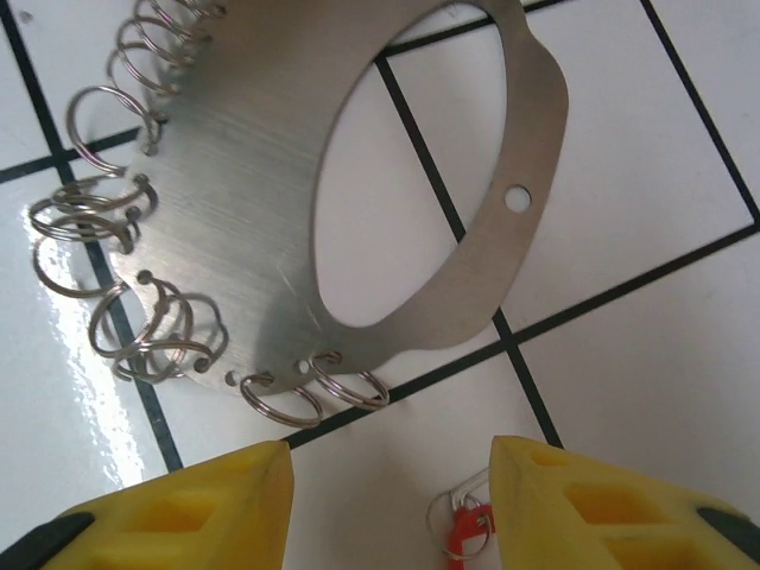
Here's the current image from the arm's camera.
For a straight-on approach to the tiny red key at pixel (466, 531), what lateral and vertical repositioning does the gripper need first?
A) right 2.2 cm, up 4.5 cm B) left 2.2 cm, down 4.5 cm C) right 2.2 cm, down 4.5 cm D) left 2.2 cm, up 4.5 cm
C) right 2.2 cm, down 4.5 cm

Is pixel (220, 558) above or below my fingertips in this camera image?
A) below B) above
A) below

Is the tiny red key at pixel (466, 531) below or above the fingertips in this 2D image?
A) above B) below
B) below

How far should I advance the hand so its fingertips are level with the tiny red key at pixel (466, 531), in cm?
1.8 cm.

